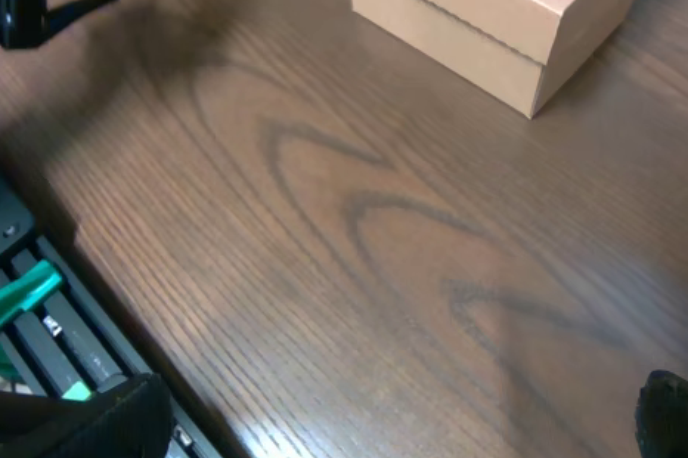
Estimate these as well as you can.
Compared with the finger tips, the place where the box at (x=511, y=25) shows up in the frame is higher.
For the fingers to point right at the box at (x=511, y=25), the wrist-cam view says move up.
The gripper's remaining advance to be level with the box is 0.257 metres.
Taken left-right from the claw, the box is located 0.068 metres right.
